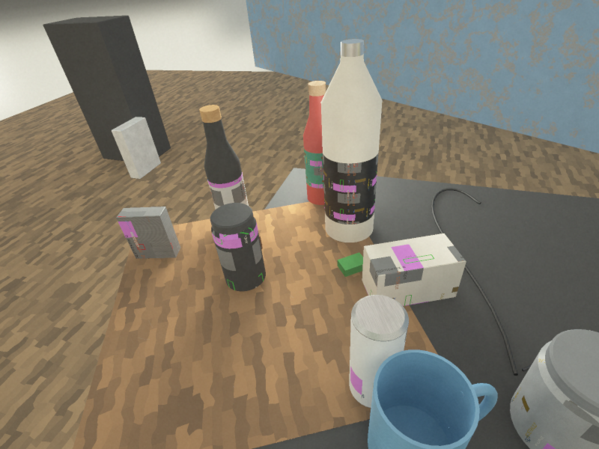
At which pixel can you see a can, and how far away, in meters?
(374, 340), 0.311 meters

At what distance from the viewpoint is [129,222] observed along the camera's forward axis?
57.1 centimetres

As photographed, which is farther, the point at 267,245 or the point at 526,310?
the point at 267,245

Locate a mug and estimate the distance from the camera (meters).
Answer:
(424, 403), 0.369 meters

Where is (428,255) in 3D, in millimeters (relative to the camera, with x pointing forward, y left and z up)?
(473, -175, -42)

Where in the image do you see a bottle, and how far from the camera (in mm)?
(350, 147), 505 mm

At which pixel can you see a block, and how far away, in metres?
(351, 264), 0.551 metres

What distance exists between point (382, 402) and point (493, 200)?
0.492 m

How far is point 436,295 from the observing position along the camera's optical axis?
0.494 meters

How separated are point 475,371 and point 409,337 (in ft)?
0.269

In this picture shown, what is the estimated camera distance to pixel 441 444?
1.156 ft

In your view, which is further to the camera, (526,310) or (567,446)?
(526,310)

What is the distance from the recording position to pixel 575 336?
31.7cm

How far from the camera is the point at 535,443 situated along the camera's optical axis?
334 mm

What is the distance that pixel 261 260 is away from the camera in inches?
20.83

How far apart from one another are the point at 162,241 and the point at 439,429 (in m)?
0.478

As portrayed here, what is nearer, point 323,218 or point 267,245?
point 267,245

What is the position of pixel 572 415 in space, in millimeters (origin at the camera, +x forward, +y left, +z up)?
(287, -224, -157)

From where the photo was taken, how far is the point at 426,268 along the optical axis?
1.495 ft

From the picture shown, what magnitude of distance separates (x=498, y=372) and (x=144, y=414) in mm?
414

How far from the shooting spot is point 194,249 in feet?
2.067
